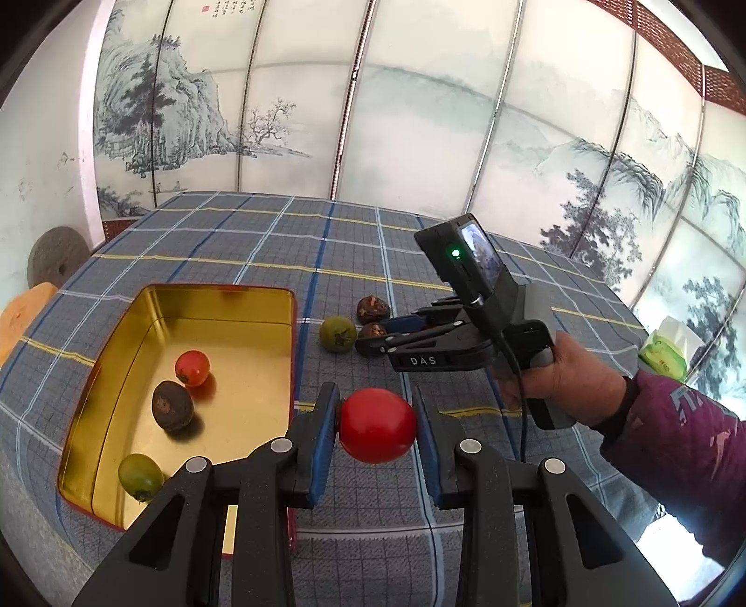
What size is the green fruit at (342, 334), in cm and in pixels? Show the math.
Real span ≈ 3.6 cm
Endpoints: (319, 334), (356, 334)
Span in pixels = 356 − 319 = 37 px
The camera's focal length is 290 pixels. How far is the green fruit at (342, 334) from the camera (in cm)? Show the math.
Distance from the camera = focal length × real span ÷ span in pixels = 290 × 3.6 ÷ 37 = 28.2 cm
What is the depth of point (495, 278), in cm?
19.1
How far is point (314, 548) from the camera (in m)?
0.143
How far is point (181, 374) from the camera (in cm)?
19.9
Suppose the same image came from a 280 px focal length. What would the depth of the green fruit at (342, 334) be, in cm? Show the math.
Distance from the camera = focal length × real span ÷ span in pixels = 280 × 3.6 ÷ 37 = 27.2 cm
